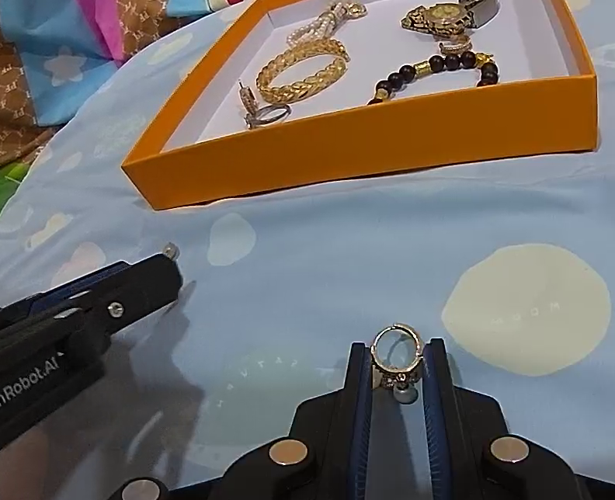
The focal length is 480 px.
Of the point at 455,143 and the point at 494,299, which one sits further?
the point at 455,143

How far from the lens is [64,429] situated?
0.576 feet

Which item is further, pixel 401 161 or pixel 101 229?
pixel 101 229

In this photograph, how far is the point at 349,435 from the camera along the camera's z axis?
0.083m

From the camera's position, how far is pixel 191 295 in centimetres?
19.1

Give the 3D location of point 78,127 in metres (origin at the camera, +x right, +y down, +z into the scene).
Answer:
(-0.225, -0.113, 0.416)

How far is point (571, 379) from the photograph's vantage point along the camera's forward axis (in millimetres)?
106

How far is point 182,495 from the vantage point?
0.073 metres

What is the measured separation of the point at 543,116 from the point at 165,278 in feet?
0.491

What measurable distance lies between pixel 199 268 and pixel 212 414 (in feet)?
0.226

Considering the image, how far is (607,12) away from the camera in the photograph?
0.204m

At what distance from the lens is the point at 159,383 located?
0.553 ft

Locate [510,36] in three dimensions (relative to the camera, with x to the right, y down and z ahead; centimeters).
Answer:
(10.4, -11.4, 22.0)

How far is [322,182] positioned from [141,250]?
9.9cm

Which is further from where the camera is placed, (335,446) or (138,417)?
(138,417)

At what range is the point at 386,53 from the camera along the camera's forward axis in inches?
10.10

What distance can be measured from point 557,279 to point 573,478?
3.02 inches

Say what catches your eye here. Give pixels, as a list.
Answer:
- small gold hoop [396, 350]
